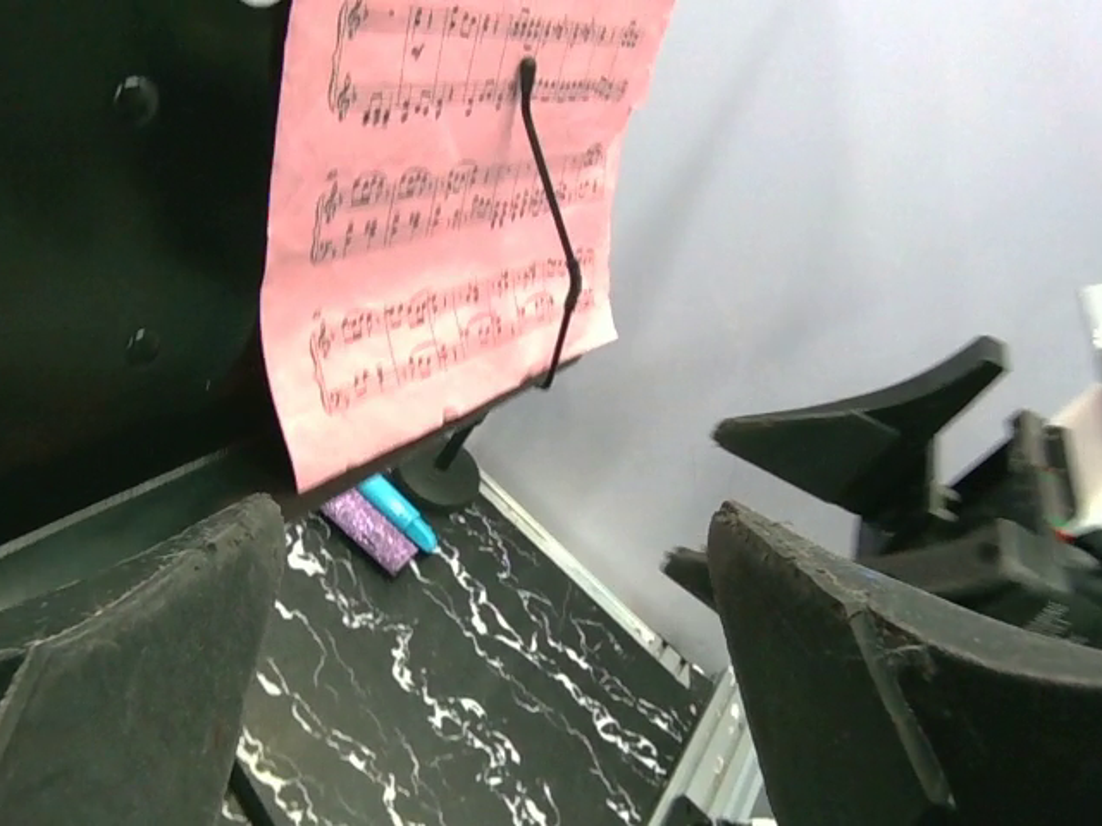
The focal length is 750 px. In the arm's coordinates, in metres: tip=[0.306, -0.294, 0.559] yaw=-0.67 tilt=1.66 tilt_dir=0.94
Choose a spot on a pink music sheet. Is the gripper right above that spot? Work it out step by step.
Pink music sheet: pixel (451, 224)
Spot straight below the gripper: below the picture
Offset right in the picture ~ -0.002 m
Offset up in the picture ~ 0.160 m
Picture right, in the arm's axes = (cos(yaw), sin(yaw)) = (cos(-0.67), sin(-0.67)) = (0.784, -0.621)
Picture up, in the arm's axes = (-sin(yaw), cos(yaw)) = (0.621, 0.784)
Move = offset right * picture right + offset up * picture up = -0.002 * (0.784, -0.621) + 0.160 * (0.621, 0.784) = (0.098, 0.127) m
New position = tip + move = (0.306, -0.294) + (0.098, 0.127) = (0.404, -0.167) m
Length of the move = sqrt(0.098**2 + 0.127**2) = 0.160 m
Lined up (within 0.02 m)? 0.160 >= 0.02, so no
